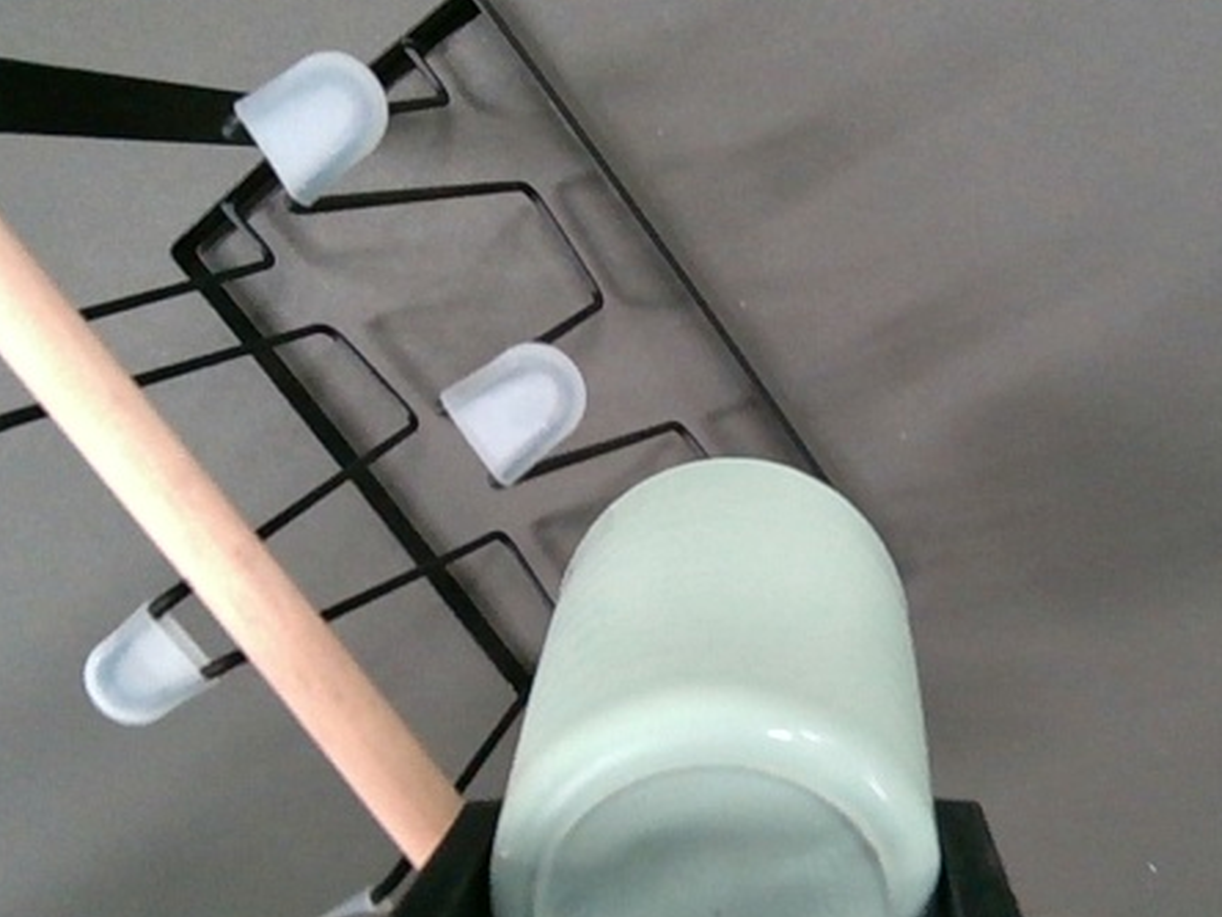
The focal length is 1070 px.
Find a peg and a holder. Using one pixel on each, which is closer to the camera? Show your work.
Peg: at (516, 411), depth: about 19.8 cm
Holder: at (502, 199), depth: about 33.8 cm
Depths: 19.8 < 33.8
Closer to the camera: peg
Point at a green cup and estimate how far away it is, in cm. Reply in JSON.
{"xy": [722, 777], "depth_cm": 12.4}
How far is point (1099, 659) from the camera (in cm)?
36.5
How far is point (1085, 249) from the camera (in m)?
0.33
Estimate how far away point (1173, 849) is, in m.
0.38
